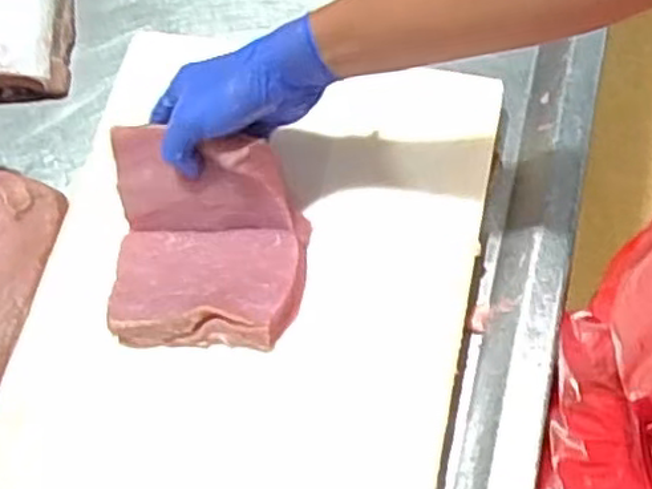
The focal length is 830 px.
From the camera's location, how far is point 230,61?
0.542 m

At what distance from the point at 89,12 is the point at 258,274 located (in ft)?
1.057

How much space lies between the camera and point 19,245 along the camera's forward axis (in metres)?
0.613

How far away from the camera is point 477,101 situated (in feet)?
2.064

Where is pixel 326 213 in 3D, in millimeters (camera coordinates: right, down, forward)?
(0, -23, 613)

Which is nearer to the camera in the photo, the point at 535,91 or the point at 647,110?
the point at 535,91

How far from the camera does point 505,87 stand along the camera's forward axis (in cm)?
66.4

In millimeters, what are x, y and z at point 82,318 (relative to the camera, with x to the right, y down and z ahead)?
(-171, 52, 591)

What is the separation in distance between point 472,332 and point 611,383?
0.153 meters

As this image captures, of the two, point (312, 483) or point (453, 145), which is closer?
point (312, 483)

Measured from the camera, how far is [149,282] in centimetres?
58.2

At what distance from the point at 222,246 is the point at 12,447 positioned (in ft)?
0.633

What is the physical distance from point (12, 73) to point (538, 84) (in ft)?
1.381

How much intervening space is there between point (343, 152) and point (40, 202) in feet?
0.756

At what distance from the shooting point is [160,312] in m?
0.565

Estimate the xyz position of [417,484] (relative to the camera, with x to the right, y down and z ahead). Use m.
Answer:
(0.060, 0.156, 0.540)

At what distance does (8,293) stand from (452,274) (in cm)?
31.6

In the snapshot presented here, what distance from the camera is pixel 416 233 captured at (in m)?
0.604

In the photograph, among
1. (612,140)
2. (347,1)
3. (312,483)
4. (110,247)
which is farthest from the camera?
(612,140)

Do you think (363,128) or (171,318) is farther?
(363,128)

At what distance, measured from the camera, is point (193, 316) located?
560 millimetres

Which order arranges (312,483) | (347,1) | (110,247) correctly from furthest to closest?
(110,247)
(312,483)
(347,1)

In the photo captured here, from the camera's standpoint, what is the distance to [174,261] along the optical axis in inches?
23.30
